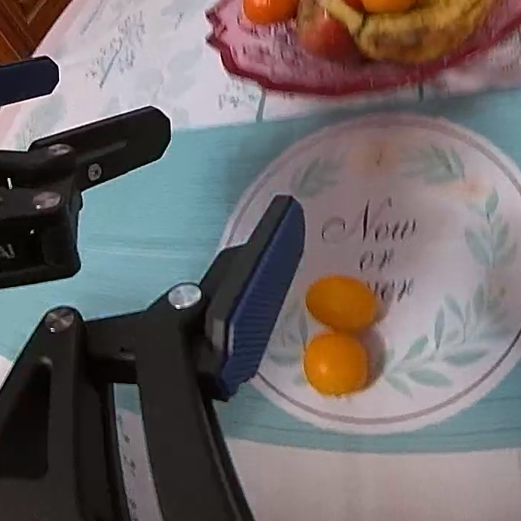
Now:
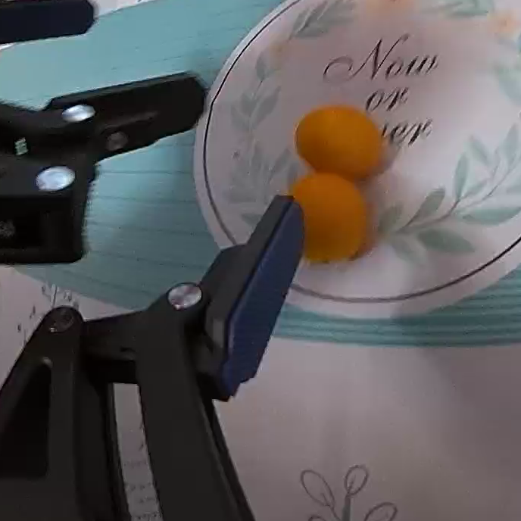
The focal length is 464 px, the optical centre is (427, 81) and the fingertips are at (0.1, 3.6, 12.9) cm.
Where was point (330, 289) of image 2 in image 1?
[339, 412]
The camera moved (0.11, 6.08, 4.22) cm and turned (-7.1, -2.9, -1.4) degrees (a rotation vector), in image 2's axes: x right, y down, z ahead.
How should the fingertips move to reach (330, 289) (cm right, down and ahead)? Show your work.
In image 1: (339, 412)
Lens distortion: too large to triangulate
Depth ≈ 16.7 cm
Right of the camera ≈ -3.8 cm
Down from the camera ≈ 8.2 cm
Offset = (right, down, depth) - fingertips = (-3.8, 8.2, 16.7) - (0.1, 3.6, 12.9) = (-3.9, 4.6, 3.8) cm
Between the fingers? no
